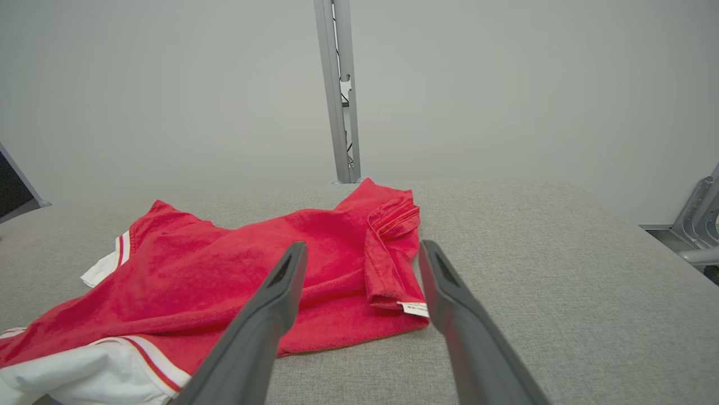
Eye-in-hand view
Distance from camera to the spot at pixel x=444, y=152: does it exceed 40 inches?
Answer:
No
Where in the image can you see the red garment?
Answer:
x=224, y=270
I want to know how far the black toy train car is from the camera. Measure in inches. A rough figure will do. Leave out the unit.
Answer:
No black toy train car in view
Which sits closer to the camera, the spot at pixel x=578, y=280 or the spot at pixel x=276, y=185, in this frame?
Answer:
spot at pixel x=578, y=280
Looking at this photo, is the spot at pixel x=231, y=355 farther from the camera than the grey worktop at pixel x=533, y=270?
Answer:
No
